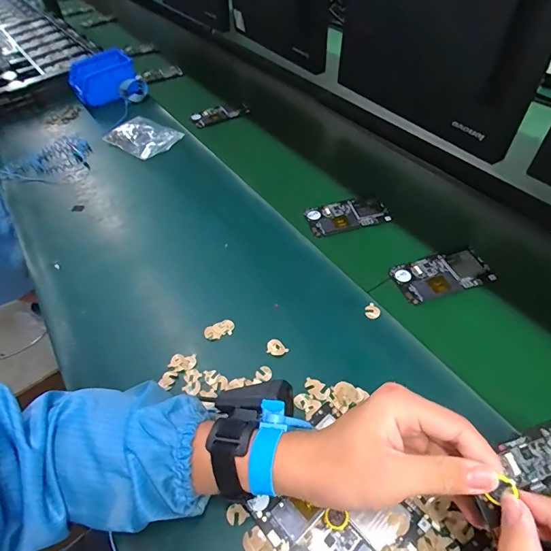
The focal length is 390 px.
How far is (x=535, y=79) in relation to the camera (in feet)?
1.66

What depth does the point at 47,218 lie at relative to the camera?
0.63 metres

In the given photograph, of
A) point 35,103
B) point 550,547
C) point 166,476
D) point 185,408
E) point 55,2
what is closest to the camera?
point 550,547

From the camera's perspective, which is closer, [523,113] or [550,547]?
[550,547]

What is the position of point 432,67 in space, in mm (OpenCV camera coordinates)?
(246, -324, 608)

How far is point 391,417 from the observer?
26.4 centimetres

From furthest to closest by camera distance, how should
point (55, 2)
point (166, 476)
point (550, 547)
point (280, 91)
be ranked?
point (55, 2) → point (280, 91) → point (166, 476) → point (550, 547)

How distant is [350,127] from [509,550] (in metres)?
0.82

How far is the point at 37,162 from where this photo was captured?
0.74 meters

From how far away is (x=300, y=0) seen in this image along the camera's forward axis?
0.87 m

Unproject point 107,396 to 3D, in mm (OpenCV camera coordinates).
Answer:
(-157, 114, 365)

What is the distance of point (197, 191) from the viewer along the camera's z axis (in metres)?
0.64

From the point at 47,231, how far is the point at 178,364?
1.116 feet

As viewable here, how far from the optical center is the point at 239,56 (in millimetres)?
1061

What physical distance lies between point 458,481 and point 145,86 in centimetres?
97.8

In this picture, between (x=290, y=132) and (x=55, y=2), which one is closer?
(x=290, y=132)

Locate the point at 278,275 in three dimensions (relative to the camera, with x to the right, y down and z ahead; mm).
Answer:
(4, 0, 530)

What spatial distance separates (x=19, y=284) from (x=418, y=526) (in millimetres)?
1126

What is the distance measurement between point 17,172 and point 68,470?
24.33 inches

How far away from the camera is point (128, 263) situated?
579 millimetres

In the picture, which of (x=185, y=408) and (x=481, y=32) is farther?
(x=481, y=32)

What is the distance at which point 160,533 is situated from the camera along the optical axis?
342mm

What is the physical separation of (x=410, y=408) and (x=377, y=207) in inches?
16.45
